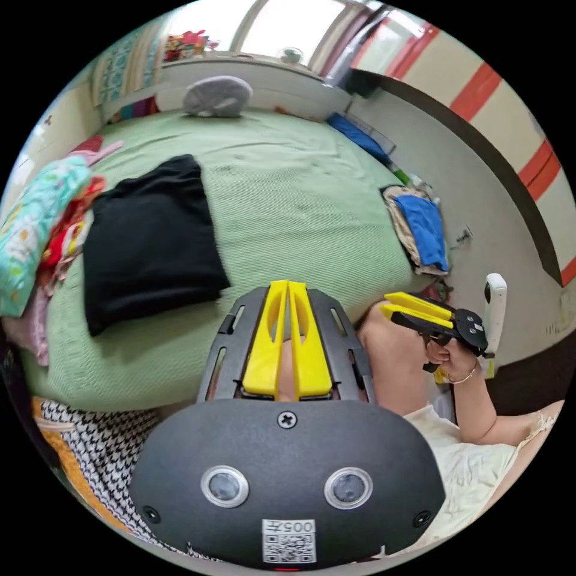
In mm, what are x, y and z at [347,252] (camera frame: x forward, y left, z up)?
(407, -140, 97)

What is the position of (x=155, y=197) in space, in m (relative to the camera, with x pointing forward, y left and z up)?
(0.248, 0.283, 0.195)

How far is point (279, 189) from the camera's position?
16.55 inches

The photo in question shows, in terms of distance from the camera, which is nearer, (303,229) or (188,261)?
(188,261)

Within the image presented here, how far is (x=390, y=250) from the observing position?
474mm

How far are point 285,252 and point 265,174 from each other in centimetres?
28.0

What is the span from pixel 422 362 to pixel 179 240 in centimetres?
57.7

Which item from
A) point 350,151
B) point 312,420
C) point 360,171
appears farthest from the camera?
point 350,151

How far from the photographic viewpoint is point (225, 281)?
0.877 ft

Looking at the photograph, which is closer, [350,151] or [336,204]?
[336,204]

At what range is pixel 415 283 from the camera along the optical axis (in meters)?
0.509

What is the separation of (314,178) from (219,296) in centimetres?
50.1

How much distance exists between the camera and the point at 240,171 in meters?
0.402

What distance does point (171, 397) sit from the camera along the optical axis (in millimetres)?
218

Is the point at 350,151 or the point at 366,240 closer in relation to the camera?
the point at 366,240

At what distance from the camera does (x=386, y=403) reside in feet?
0.945

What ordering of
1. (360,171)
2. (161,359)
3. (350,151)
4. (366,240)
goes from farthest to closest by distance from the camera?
(350,151)
(360,171)
(366,240)
(161,359)

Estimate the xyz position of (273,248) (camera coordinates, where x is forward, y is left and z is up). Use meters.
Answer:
(0.347, 0.039, 0.089)

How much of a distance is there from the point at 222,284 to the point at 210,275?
0.082ft

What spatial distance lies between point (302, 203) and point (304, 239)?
12.4 centimetres

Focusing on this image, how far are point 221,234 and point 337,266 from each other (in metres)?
0.265

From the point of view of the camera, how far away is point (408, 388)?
29.1 centimetres

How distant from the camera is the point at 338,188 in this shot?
0.521m
